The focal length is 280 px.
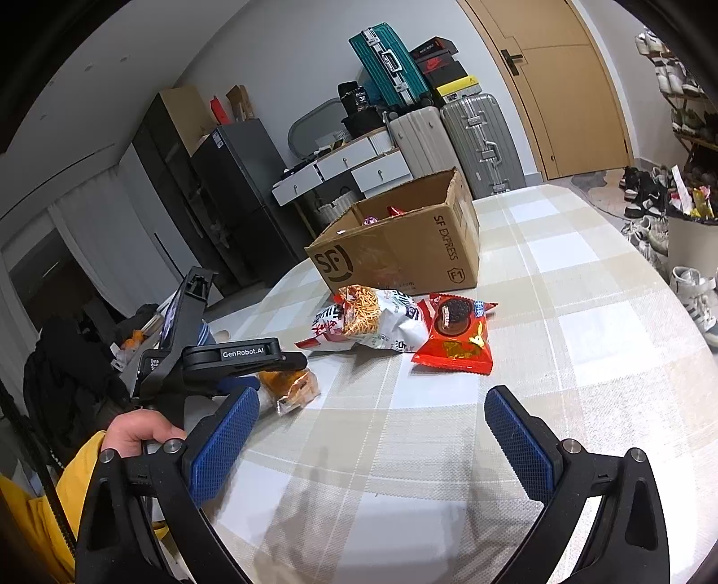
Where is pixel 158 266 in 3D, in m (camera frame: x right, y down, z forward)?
(-2.910, -0.624, 2.904)

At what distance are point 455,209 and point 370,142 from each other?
64.93 inches

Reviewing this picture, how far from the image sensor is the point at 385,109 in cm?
147.5

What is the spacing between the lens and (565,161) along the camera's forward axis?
62.35 inches

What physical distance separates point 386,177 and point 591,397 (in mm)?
1850

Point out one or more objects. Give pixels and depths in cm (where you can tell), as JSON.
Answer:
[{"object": "open SF cardboard box", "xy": [395, 252], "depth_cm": 32.8}, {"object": "red chocolate-pie packet", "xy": [458, 332], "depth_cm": 23.6}, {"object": "full white bin", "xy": [691, 243]}, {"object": "white noodle-snack bag", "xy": [372, 324], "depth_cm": 26.0}]

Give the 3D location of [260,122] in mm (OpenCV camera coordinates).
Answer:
(-1061, -1810, 2020)

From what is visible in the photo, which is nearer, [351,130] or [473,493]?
[473,493]

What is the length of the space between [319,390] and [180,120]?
3112 millimetres

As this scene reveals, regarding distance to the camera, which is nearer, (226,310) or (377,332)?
(377,332)

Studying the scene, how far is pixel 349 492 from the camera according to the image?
7.18 inches

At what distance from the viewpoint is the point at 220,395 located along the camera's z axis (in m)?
0.186

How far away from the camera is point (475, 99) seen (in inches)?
47.06

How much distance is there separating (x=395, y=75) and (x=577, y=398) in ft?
6.372

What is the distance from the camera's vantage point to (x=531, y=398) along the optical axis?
0.177 meters

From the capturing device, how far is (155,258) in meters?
2.853

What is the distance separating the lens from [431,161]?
1557 mm

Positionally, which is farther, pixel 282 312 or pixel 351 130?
pixel 351 130
